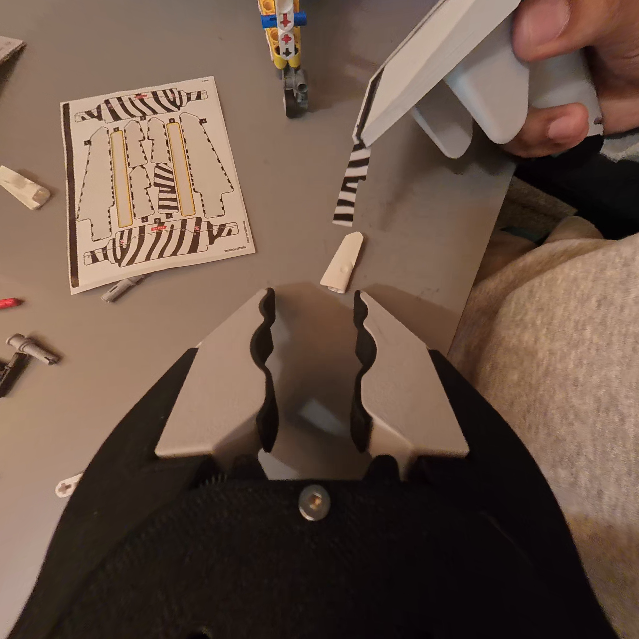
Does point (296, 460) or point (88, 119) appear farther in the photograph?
point (88, 119)

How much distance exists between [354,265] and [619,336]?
0.129 metres

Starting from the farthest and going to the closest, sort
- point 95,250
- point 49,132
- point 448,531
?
point 49,132
point 95,250
point 448,531

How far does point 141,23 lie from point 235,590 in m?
0.334

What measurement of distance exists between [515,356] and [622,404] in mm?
40

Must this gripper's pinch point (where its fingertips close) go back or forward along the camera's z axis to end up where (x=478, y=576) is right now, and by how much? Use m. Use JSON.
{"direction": "back", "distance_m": 0.111}

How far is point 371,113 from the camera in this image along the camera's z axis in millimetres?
103

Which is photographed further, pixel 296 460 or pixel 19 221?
pixel 19 221

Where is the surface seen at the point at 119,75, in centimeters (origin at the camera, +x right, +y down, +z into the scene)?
(-14.2, -17.3, 19.1)

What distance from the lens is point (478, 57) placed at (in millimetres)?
102

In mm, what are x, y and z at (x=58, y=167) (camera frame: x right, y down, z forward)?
(-167, -97, 171)

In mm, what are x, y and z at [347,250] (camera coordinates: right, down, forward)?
(17, -42, 162)

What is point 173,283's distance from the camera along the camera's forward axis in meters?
0.156

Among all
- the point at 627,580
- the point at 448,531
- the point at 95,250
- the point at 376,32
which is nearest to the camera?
the point at 448,531

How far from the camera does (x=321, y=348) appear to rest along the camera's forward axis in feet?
0.493

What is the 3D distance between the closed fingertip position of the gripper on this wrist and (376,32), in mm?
220

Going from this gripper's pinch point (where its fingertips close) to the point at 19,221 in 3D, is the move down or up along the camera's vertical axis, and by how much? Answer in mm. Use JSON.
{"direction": "up", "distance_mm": 45}

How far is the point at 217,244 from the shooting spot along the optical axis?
16.0 cm

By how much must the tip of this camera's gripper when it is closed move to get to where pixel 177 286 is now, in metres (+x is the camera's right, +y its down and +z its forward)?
(-0.083, -0.005, 0.003)

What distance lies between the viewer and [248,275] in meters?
0.159

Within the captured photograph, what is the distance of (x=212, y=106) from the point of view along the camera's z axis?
0.185 meters

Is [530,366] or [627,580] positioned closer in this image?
[627,580]

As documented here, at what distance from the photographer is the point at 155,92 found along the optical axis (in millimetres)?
188

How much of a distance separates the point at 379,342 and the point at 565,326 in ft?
0.353

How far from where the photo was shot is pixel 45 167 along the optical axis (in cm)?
17.1

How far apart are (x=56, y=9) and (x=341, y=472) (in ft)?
1.254

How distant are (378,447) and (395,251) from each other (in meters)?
0.125
